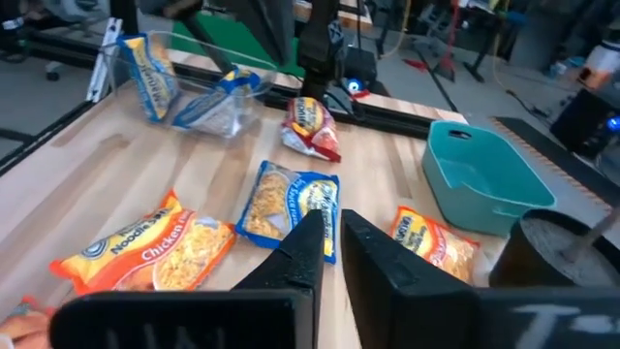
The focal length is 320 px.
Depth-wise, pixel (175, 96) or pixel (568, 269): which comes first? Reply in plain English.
Of the two, pixel (175, 96) and pixel (568, 269), the one nearest the camera is pixel (568, 269).
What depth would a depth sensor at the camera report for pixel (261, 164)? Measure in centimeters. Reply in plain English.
As far as I can tell, pixel (261, 164) is 46.1 centimeters from the camera.
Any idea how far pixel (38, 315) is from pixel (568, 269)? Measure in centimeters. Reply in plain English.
The Euclidean distance from pixel (38, 315) to pixel (568, 269) measures 49.2 centimeters.
